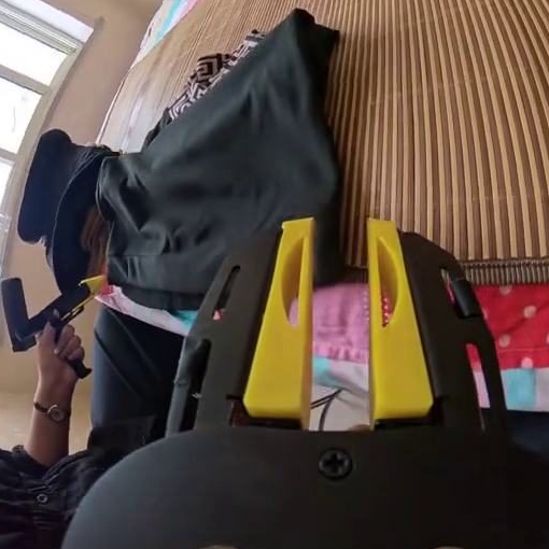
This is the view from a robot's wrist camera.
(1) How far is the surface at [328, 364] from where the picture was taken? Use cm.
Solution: 25 centimetres
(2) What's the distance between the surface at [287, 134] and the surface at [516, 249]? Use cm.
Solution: 22 centimetres
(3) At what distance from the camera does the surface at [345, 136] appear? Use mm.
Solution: 251 millimetres
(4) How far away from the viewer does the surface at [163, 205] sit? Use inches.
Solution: 16 inches
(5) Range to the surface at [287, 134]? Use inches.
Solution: 10 inches
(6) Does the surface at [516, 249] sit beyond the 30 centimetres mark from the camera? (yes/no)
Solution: no
